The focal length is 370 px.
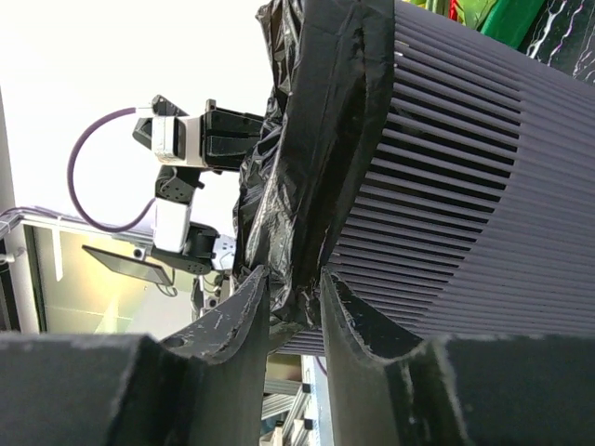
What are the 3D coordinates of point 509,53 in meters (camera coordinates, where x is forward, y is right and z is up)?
(0.179, 0.103, 0.086)

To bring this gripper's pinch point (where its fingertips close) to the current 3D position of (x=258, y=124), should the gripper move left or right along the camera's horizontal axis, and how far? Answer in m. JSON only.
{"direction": "left", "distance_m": 0.046}

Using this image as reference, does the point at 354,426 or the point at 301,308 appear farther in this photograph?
the point at 301,308

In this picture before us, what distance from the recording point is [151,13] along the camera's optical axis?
2.501ft

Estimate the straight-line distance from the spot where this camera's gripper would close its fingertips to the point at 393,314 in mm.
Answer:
78

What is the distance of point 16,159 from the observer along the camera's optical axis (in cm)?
85.7

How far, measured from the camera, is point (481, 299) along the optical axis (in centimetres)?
19.6

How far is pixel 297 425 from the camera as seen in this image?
0.986 metres

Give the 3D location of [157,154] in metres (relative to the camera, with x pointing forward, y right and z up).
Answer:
(0.382, -0.151, 0.076)

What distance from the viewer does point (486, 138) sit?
0.515 feet

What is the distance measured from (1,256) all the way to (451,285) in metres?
2.574

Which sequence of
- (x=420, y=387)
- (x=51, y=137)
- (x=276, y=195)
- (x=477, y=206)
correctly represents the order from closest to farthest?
(x=420, y=387), (x=276, y=195), (x=477, y=206), (x=51, y=137)

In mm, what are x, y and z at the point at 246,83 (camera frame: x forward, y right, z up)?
(865, -130, 343)

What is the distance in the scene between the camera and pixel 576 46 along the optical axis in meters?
0.382

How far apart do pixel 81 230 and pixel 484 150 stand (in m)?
1.030

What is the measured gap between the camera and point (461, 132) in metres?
0.154

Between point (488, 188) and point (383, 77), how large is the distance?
0.227 feet

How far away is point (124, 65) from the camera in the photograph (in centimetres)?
80.1

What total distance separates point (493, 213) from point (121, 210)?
955 mm

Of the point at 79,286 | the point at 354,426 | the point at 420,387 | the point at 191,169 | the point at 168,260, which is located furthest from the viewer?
the point at 79,286

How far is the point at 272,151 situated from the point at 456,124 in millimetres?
120

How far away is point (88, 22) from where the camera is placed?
2.465ft

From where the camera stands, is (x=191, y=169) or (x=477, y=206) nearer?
(x=477, y=206)

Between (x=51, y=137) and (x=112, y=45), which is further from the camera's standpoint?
(x=51, y=137)

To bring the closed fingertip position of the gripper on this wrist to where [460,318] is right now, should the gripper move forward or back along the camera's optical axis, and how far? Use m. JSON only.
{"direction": "forward", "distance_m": 0.055}

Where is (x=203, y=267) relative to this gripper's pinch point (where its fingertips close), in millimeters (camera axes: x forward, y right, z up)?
(600, -200, -63)

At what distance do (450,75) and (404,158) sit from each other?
0.139 ft
